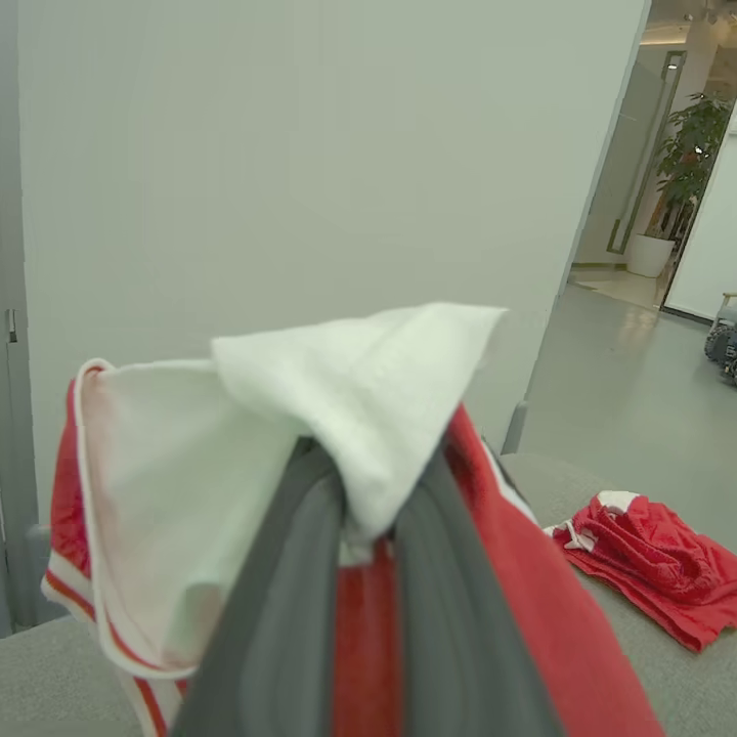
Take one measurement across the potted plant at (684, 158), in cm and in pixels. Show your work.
Physical size ≈ 144.7 cm
Opposite edges: (646, 275), (706, 95)
Size in pixels = √((706 − 646)² + (275 − 95)²) = 190 px
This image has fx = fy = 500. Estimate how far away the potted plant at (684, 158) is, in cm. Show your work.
Distance from the camera = focal length × physical size ÷ size in pixels = 500 × 144.7 ÷ 190 = 380.8 cm
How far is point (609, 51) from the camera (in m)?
0.896
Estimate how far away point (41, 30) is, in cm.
41.9
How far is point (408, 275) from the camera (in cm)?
79.7
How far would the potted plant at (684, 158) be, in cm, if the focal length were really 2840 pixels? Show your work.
Distance from the camera = focal length × physical size ÷ size in pixels = 2840 × 144.7 ÷ 190 = 2162.9 cm
